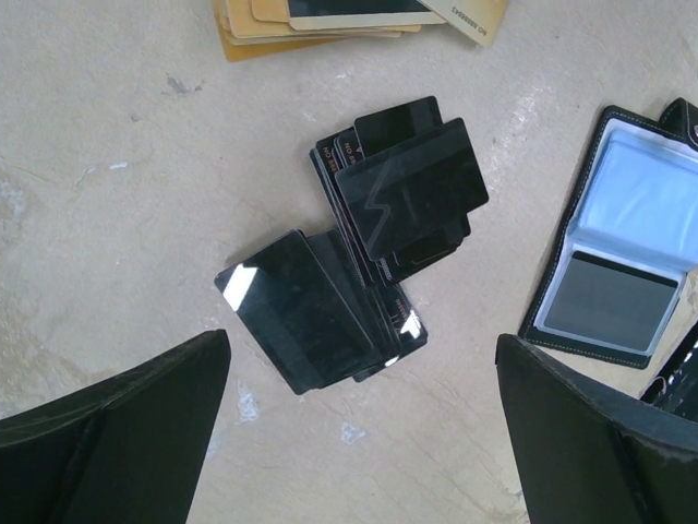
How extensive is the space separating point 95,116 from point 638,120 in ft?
1.02

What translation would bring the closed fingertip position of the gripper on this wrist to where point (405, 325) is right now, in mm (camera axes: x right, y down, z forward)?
(32, 14, 144)

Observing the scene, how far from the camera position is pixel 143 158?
26.2 cm

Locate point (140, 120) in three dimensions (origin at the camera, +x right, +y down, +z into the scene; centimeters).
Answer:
(-11.0, -7.5, 25.7)

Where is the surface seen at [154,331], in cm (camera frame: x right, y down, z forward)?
(-11.4, 4.1, 28.5)

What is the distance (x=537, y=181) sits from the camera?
28.2 centimetres

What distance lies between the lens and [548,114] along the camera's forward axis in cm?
27.3

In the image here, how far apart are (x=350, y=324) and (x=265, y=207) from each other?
8.3 cm

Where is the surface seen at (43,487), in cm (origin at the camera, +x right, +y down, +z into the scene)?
(-4.4, 3.2, 7.0)

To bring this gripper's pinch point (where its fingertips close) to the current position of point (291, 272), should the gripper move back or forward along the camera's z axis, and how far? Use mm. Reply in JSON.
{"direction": "forward", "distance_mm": 113}

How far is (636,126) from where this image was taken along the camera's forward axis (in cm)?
27.2

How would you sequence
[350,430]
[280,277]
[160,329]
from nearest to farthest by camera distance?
[280,277], [160,329], [350,430]

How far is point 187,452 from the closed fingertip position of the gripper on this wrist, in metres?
0.06

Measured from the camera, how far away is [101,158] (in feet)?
0.85

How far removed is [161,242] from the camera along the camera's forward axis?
0.27m

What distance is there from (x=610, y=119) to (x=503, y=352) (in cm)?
20.6

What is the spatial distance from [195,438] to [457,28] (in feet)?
0.75

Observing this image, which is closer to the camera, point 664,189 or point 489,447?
point 664,189

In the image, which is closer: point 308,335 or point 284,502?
point 308,335

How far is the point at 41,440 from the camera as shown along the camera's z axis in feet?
0.23

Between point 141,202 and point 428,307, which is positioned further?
point 428,307

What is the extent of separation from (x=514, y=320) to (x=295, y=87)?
198mm

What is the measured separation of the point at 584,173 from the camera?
27.8 centimetres

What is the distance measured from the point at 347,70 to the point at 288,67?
3.2cm

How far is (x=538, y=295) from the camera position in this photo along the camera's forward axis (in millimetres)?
295

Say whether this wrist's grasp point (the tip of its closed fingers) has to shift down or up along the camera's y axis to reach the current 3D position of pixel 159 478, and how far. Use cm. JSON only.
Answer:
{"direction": "down", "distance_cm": 2.2}

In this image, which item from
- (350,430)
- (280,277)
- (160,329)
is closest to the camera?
(280,277)
